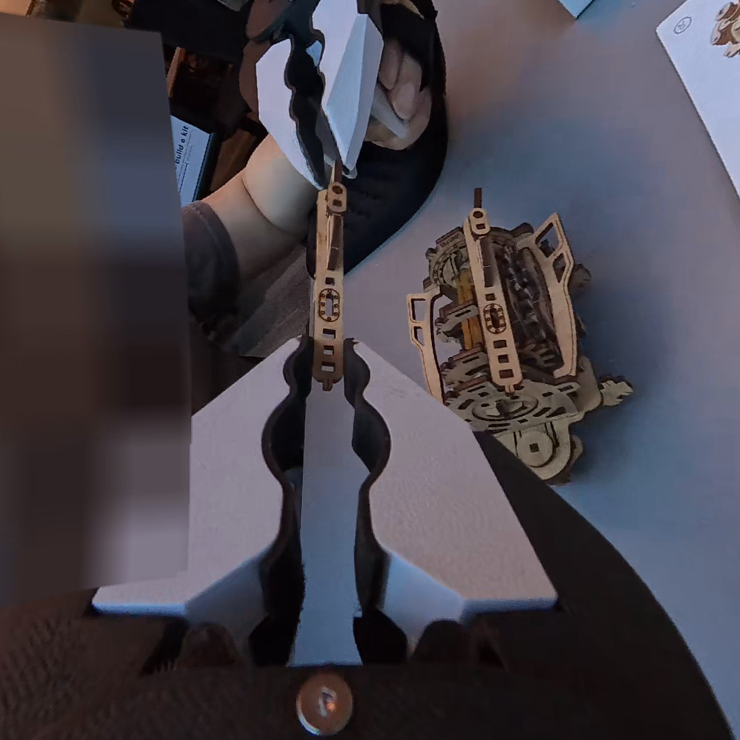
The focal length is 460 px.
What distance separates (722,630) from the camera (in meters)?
0.159

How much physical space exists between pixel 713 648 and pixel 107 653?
0.614 ft

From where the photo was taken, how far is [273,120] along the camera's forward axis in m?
0.213

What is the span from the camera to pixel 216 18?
1.029m

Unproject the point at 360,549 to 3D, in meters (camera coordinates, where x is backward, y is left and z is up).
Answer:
(-0.077, 0.002, -0.030)

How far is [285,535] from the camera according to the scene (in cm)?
7.2

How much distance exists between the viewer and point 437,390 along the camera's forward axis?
203 mm

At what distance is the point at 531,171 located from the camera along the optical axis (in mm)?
274

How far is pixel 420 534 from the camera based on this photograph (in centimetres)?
7.4

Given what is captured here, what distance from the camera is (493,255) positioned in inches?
7.29

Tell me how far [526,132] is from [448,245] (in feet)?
0.415

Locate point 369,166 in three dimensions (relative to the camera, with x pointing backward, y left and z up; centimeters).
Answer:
(-39.6, 0.3, 17.1)

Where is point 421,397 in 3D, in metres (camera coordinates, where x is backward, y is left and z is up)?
(-0.107, -0.011, -0.007)

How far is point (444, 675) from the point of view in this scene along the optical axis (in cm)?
5.2
